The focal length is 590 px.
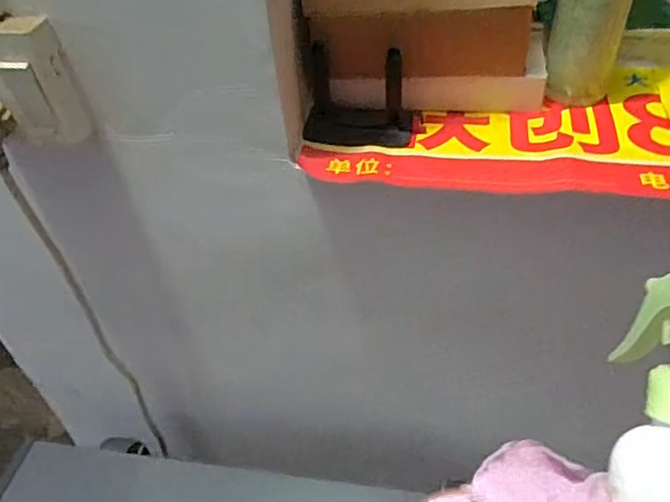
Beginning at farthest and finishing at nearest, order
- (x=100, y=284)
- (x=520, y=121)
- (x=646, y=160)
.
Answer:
(x=100, y=284), (x=520, y=121), (x=646, y=160)

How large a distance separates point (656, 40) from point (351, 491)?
0.53 meters

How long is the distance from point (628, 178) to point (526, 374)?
29.9 cm

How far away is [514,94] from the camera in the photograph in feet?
1.60

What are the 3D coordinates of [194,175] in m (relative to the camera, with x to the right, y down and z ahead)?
(-0.119, -0.065, 0.515)

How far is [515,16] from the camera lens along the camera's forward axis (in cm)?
42.9

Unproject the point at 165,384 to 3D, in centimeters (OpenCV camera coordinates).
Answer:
(-20.3, 16.1, 73.0)

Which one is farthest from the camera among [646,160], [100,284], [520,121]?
[100,284]

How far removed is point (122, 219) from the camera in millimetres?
555

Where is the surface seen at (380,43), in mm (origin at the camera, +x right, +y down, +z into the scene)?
(35, -157, 449)

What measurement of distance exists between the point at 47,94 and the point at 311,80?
19.0 cm

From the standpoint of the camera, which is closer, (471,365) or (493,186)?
(493,186)

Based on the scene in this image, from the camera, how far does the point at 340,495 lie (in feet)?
2.06

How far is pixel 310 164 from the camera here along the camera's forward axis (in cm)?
46.2

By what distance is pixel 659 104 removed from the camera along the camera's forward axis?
1.566 feet

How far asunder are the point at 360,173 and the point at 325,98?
0.239ft

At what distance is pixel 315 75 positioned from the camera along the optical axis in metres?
0.47

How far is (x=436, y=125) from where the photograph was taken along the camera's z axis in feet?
1.60

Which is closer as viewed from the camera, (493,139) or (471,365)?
(493,139)

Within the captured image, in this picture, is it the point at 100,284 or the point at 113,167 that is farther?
the point at 100,284

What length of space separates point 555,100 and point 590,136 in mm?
52

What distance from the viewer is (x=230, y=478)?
2.101ft

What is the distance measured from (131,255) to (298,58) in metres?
0.26
